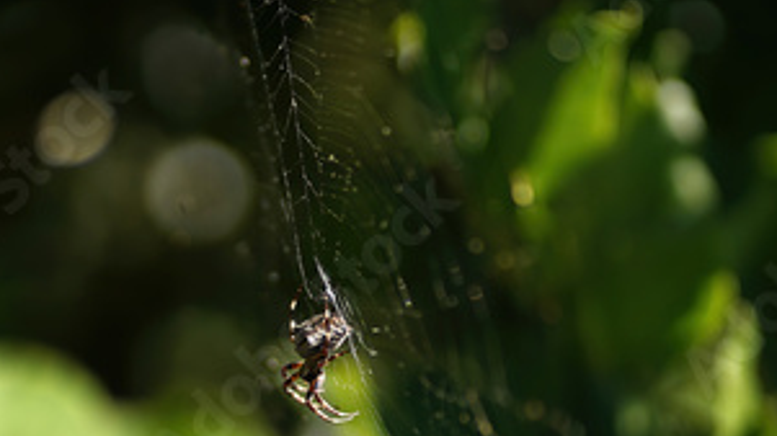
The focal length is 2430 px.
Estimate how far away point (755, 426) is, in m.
0.37
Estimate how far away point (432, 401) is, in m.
0.35
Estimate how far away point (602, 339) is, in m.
0.38
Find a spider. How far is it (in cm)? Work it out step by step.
Pixel: (316, 359)
Endpoints: (316, 414), (323, 300)
Size in pixels = √((323 - 316)² + (414 - 300)²) = 114 px
True size ≈ 1.6 cm
Distance from the camera = focal length · true size / size in pixels = 2430 · 1.6 / 114 = 34.1 cm
